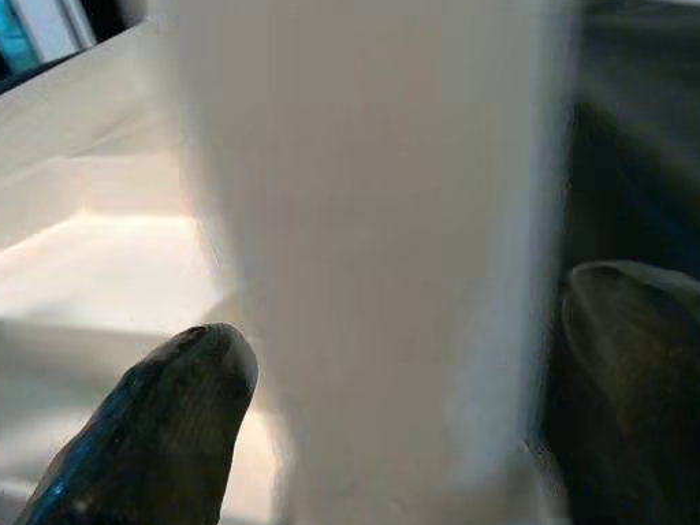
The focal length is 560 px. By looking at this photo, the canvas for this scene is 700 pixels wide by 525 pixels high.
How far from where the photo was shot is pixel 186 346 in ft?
0.274

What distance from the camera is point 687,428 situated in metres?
0.070

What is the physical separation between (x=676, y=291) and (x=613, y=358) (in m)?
0.034

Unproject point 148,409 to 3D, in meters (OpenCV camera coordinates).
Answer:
(-0.025, 0.019, 0.070)

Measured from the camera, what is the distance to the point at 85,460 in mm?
63

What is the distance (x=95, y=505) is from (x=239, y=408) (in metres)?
0.031

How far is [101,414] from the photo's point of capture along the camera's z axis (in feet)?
0.240

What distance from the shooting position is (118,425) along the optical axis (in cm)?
6.8

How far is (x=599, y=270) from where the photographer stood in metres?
0.090

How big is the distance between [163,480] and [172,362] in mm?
16

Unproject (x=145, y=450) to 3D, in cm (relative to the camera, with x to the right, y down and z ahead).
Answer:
(-2.5, 2.3, 6.8)

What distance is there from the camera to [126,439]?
66 mm

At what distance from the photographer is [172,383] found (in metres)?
0.075

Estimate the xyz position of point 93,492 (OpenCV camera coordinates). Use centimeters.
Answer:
(-2.8, 2.5, 6.0)

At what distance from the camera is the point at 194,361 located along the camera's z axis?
77 mm

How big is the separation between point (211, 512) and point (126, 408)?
0.027 m
